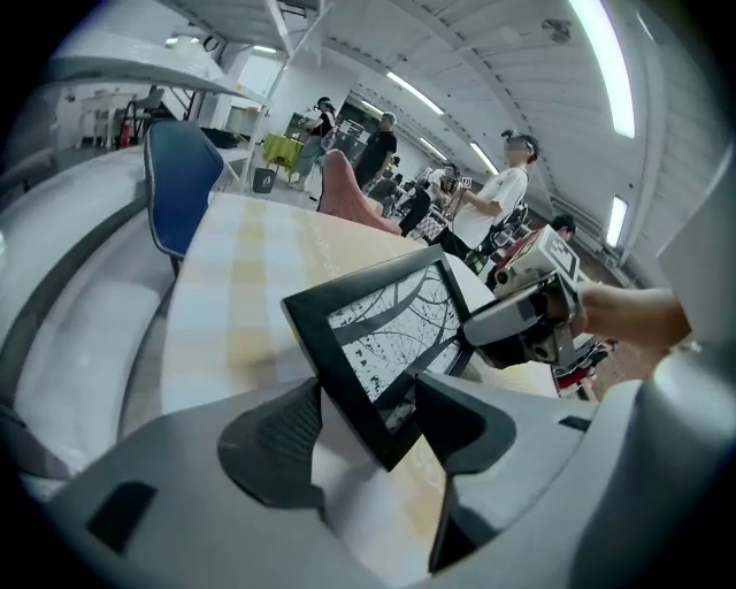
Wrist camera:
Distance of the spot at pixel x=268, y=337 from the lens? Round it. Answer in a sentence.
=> The distance between the lens and the spot at pixel x=268, y=337 is 4 inches.
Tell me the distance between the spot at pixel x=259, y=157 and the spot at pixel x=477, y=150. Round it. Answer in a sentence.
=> From the spot at pixel x=259, y=157 to the spot at pixel x=477, y=150 it is 184 inches.
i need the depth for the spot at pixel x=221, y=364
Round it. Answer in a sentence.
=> The distance from the camera to the spot at pixel x=221, y=364 is 3 inches.
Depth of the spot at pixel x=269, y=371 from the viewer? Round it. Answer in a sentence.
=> The distance between the lens and the spot at pixel x=269, y=371 is 4 inches.
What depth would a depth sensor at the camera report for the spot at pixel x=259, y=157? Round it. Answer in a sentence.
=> Relative to the camera, the spot at pixel x=259, y=157 sits at a depth of 101 inches.
